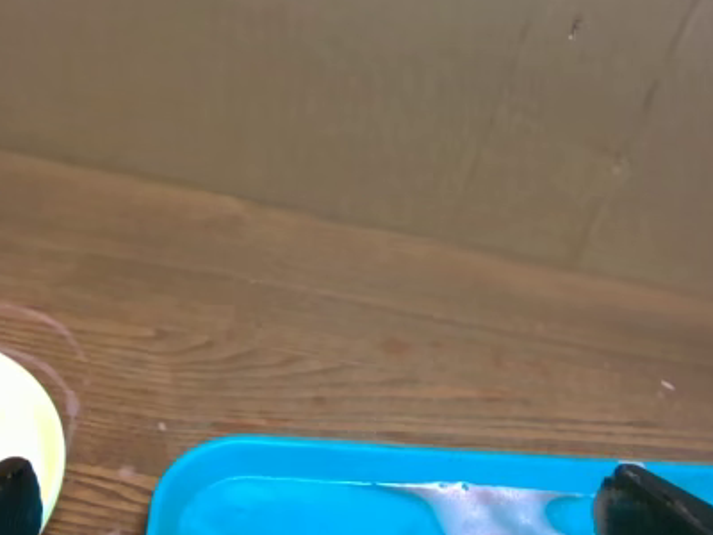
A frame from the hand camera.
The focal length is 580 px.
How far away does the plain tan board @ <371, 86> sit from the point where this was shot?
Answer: approximately 57.6 cm
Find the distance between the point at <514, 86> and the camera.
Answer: approximately 58.2 cm
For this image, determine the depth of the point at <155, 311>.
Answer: approximately 40.3 cm
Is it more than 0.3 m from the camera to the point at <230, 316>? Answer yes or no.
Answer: yes
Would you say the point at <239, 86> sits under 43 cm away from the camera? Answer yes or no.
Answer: no
